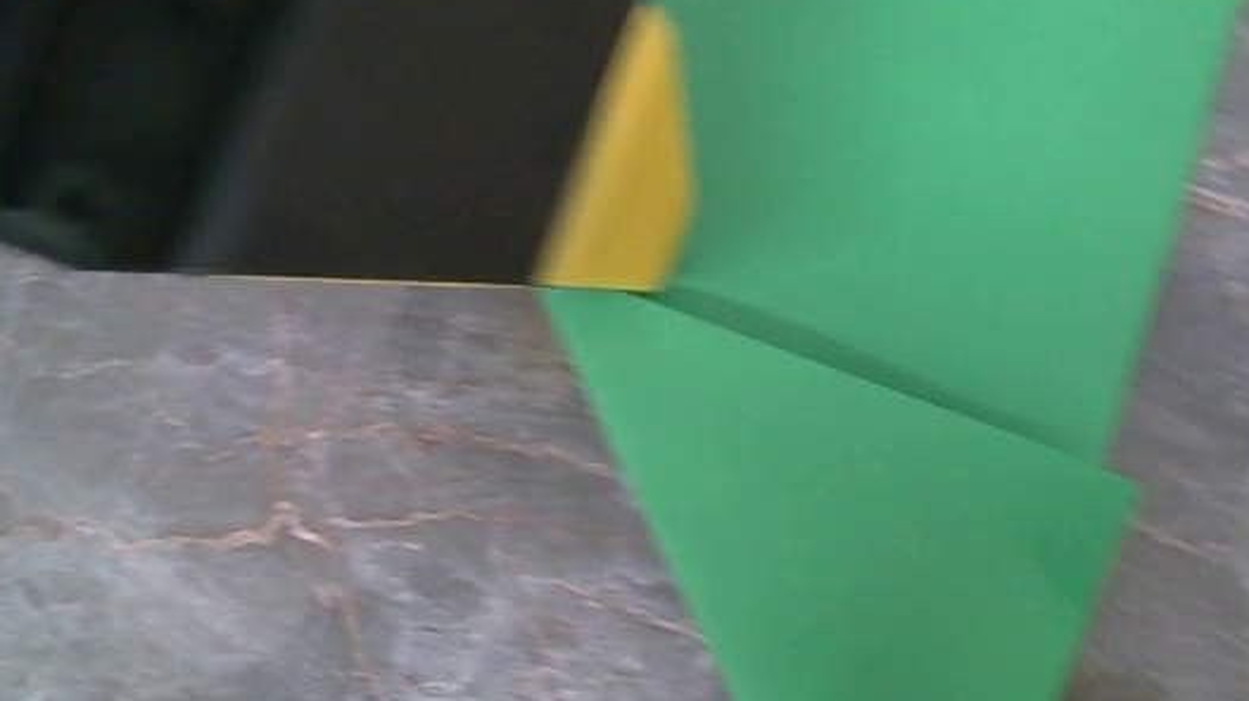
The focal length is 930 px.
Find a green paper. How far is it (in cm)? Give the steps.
Position in the image: (889, 564)
Endpoints: (725, 671), (1127, 482)
Size in pixels = √((1127 − 725)² + (671 − 482)²) = 444 px
True size ≈ 6.8 cm
Depth = focal length × true size / size in pixels = 930 × 6.8 / 444 = 14.2 cm
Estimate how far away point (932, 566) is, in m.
0.141
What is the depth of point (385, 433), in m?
0.173
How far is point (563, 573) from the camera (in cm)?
16.0
